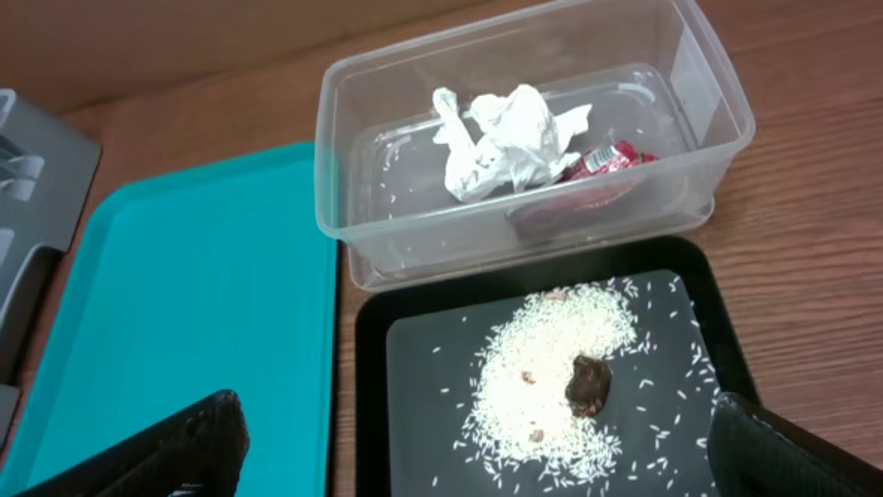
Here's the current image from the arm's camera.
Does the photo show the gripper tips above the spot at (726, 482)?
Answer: Yes.
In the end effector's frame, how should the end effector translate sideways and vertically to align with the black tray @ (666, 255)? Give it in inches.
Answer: Move the gripper 5.8 inches to the right and 3.8 inches down.
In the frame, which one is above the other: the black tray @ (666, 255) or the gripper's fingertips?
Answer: In the frame, the black tray @ (666, 255) is above the gripper's fingertips.
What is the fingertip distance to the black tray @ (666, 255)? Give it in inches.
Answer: About 12.6 inches from the black tray.
